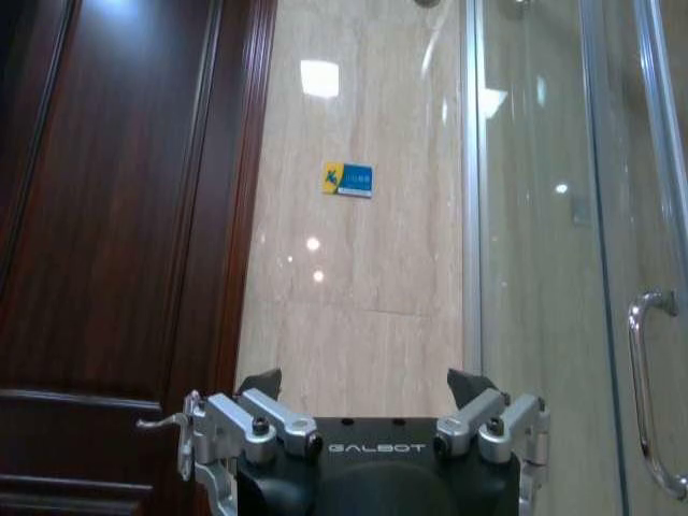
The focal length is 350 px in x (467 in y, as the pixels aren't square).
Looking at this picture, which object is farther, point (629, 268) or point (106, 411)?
point (106, 411)

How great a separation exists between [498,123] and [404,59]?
0.280 meters

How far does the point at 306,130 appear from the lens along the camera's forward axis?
34.59 inches

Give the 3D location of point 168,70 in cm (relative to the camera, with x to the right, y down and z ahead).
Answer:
(-51.6, -41.6, 100.1)

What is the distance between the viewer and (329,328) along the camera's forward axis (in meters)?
0.776

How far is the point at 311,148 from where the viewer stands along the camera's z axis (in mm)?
869

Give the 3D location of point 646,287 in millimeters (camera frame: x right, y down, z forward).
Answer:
(343, 21, 397)

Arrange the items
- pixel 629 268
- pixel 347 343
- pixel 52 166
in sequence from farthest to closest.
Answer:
pixel 52 166, pixel 347 343, pixel 629 268

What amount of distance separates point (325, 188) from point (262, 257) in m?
0.194

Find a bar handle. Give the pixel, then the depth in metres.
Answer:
(645, 387), 0.376 metres

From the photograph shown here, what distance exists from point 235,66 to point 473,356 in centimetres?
87.5

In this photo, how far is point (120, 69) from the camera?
0.992 m

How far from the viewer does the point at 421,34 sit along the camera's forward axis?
3.184 feet

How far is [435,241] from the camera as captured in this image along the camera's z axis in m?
0.845

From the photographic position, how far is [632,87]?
0.443 m

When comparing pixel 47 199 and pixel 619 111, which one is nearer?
pixel 619 111

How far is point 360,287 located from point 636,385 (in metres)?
0.513

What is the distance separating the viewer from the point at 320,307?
785 millimetres
